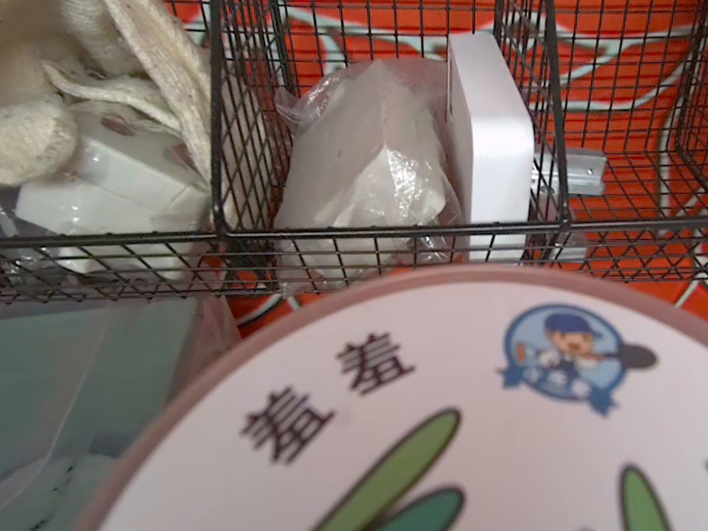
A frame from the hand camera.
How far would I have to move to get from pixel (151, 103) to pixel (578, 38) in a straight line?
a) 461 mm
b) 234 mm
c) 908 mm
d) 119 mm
b)
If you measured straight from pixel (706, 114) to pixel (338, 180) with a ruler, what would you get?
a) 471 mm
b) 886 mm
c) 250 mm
c)
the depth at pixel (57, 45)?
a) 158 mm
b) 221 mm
b)
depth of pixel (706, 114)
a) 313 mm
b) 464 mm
a)
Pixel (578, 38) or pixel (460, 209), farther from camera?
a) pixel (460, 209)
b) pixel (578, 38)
b)
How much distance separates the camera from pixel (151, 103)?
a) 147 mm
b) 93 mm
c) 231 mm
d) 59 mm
c)
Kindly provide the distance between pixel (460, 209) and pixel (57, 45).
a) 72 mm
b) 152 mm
b)
